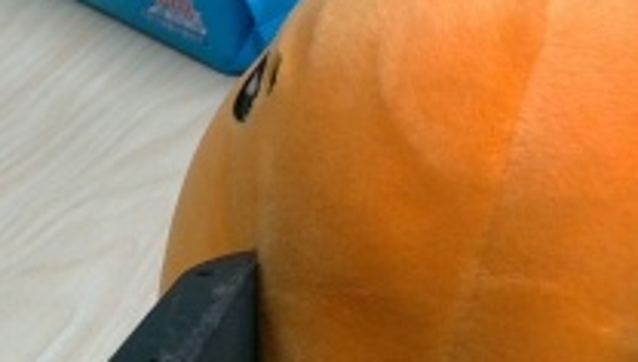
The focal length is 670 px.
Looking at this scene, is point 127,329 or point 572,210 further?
point 127,329

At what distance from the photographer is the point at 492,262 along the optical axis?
0.072 m

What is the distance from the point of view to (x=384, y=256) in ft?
0.248

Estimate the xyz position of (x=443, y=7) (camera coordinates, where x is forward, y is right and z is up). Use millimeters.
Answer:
(79, 15, 20)

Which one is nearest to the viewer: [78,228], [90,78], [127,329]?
[127,329]

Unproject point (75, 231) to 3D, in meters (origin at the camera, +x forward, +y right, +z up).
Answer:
(0.226, -0.078, -0.017)

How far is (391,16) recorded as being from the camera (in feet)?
0.265

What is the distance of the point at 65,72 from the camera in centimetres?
29.6

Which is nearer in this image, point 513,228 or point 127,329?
point 513,228

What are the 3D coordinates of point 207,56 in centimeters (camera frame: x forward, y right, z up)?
(30.1, -4.7, 5.2)

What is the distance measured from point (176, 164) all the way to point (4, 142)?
0.203 feet

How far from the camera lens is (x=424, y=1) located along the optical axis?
8.0 cm

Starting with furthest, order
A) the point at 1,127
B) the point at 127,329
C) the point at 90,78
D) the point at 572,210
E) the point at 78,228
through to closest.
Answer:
the point at 90,78 → the point at 1,127 → the point at 78,228 → the point at 127,329 → the point at 572,210

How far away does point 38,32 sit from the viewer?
0.320 m

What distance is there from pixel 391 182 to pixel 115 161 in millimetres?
197

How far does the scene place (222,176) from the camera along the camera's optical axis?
0.102 meters

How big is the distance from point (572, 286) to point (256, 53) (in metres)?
0.236

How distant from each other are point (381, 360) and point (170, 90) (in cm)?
23.3

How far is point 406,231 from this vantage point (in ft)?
0.245

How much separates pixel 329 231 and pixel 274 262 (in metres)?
0.010

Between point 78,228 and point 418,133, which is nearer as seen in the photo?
point 418,133

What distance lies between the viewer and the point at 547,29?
77 mm

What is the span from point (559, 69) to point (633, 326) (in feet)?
0.103
